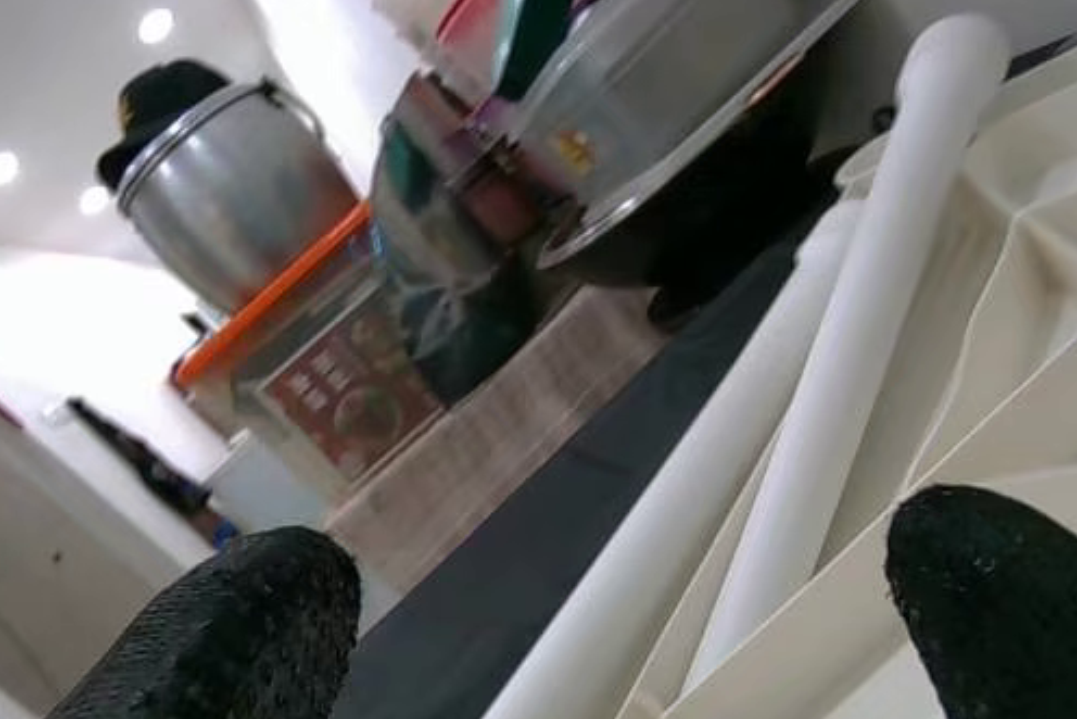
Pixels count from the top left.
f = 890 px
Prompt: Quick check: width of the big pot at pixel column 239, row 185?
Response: 0.265 metres

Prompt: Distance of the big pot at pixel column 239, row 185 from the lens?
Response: 1.060 metres

